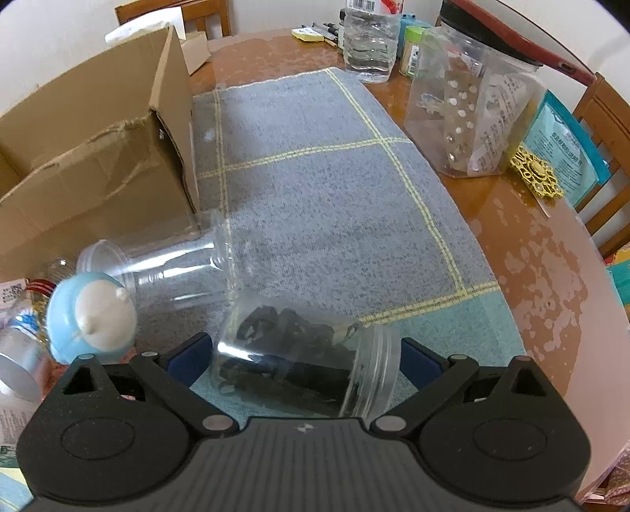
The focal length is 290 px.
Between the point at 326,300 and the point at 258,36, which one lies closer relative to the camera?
the point at 326,300

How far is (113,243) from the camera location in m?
0.150

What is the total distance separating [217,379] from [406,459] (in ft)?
0.296

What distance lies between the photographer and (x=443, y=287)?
17.3 cm

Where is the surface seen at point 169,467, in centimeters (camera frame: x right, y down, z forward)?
(-2.4, 3.5, 3.9)

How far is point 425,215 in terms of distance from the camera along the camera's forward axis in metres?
0.200

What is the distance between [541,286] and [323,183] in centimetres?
19.1

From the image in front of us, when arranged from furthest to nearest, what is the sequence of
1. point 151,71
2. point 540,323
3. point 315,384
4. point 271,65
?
point 271,65, point 151,71, point 540,323, point 315,384

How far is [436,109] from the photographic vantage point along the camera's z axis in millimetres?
213

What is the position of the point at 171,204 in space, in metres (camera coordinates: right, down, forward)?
(-0.079, -0.038, 0.157)

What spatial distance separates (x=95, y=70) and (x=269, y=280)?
0.984 ft

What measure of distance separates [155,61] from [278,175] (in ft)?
0.667

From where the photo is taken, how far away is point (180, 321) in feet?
0.538

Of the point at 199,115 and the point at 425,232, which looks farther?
the point at 199,115

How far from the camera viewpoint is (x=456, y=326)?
0.527 ft

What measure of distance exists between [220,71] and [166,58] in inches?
9.69

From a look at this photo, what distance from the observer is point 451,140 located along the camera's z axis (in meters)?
0.213

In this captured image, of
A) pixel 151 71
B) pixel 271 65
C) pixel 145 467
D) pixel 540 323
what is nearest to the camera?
pixel 145 467

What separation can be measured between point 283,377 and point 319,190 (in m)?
0.143

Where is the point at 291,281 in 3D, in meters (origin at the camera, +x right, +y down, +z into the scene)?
(-0.008, 0.007, 0.176)

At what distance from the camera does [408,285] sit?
174mm

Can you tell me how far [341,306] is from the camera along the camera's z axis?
16.9 cm

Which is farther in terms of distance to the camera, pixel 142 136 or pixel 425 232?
pixel 425 232
